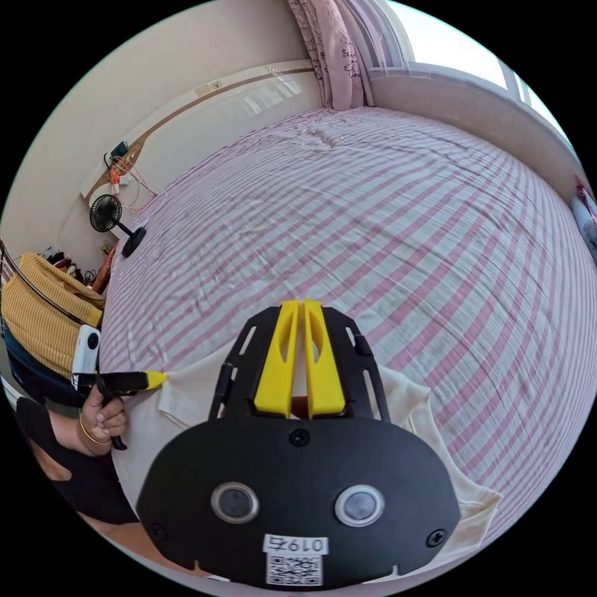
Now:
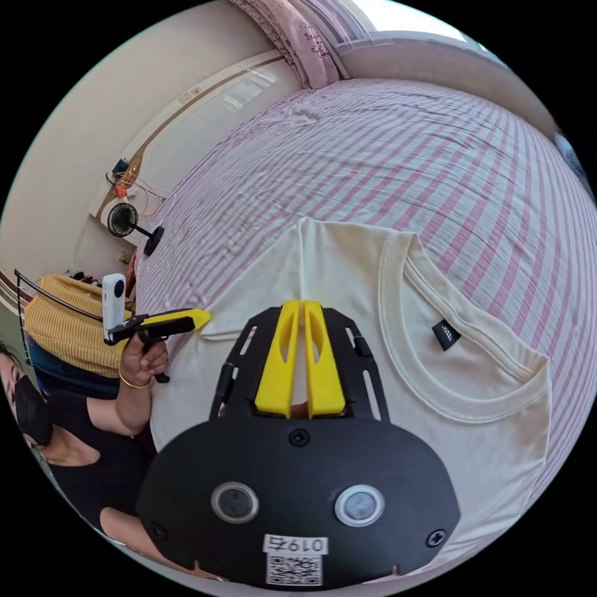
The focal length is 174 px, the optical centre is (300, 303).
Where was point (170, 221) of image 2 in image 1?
[153, 225]
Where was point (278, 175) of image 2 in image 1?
[272, 213]
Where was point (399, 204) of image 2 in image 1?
[416, 314]
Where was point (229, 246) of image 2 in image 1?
[198, 297]
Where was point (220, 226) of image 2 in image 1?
[194, 262]
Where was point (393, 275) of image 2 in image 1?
hidden
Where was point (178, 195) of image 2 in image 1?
[169, 195]
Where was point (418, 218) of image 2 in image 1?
[434, 344]
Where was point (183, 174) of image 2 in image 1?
[180, 172]
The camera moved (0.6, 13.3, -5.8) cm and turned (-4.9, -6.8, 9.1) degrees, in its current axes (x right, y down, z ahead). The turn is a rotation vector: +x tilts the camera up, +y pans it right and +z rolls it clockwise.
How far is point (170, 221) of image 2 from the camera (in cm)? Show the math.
In image 1: (153, 225)
Lens distortion: too large to triangulate
Depth by eye: about 80.5 cm
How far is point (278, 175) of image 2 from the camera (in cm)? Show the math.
In image 1: (272, 213)
Lens distortion: too large to triangulate
Depth by eye: about 42.7 cm
